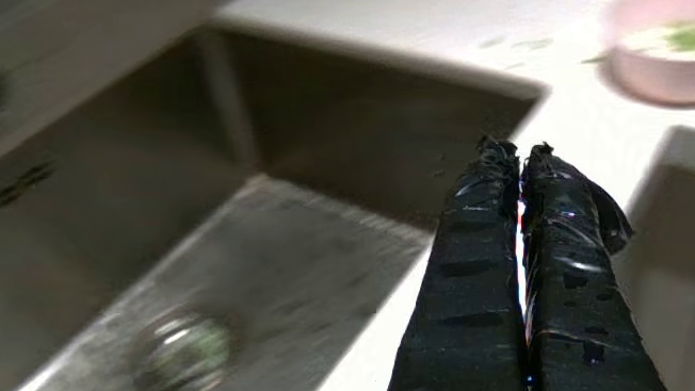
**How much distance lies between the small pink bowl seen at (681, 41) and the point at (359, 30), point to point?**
11.4 inches

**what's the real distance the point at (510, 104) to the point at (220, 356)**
14.3 inches

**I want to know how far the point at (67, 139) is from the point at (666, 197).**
20.8 inches

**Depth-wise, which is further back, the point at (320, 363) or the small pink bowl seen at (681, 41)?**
The point at (320, 363)

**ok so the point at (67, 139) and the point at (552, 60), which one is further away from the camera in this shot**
The point at (67, 139)

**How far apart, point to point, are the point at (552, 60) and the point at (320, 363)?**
13.6 inches

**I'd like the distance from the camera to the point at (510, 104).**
23.1 inches

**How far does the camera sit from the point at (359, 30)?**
26.4 inches

